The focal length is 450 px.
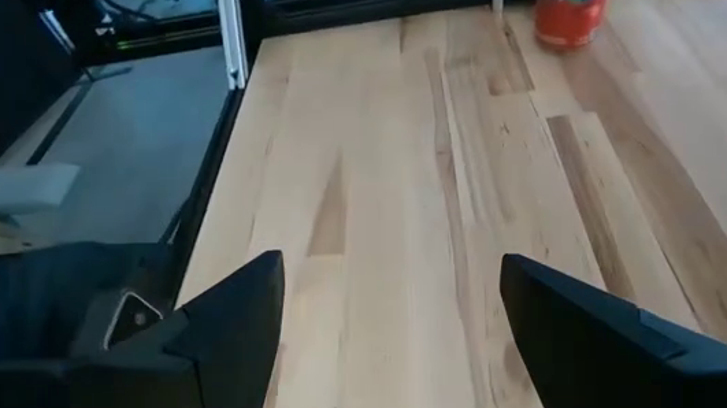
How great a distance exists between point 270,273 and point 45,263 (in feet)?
1.30

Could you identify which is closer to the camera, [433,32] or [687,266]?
[687,266]

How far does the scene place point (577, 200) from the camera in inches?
13.63

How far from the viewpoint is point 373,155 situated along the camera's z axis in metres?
0.42

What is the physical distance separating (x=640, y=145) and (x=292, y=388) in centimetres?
33.4

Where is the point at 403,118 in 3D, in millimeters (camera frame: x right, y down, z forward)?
(40, -86, 444)

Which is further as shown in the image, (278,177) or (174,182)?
(174,182)

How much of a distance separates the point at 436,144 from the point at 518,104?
0.301 ft

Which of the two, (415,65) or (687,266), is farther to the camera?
(415,65)

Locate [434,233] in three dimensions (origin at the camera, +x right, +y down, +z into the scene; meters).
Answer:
(0.056, 0.023, 0.351)

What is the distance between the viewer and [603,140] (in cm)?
37.9

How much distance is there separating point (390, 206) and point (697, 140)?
0.844 feet

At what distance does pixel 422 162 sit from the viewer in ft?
1.32

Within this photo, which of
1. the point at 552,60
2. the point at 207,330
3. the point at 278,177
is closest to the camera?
the point at 207,330

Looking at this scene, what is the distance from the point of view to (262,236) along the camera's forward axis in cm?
38.1

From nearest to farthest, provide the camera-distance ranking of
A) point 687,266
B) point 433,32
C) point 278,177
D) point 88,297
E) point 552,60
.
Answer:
point 687,266 → point 88,297 → point 278,177 → point 552,60 → point 433,32

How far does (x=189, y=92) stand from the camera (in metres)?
0.57

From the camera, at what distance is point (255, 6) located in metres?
0.57

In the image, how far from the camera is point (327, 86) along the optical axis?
0.50m

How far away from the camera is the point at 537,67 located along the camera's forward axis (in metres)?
0.46

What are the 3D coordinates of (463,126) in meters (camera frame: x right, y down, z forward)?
(0.095, -0.073, 0.420)

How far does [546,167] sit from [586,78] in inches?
5.01

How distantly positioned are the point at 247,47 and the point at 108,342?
0.42 meters
